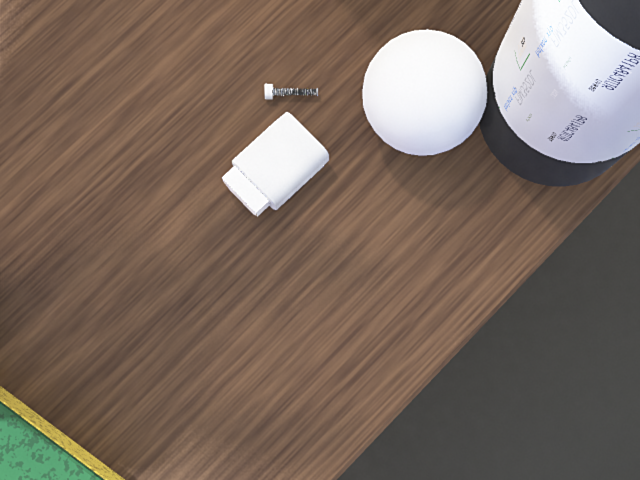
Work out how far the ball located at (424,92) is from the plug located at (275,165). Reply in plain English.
It's about 0.078 m.
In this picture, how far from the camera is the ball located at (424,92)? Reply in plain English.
Its depth is about 0.355 m.
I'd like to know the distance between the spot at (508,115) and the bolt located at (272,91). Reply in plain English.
I'd say 0.116 m.
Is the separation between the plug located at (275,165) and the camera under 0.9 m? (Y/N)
Y
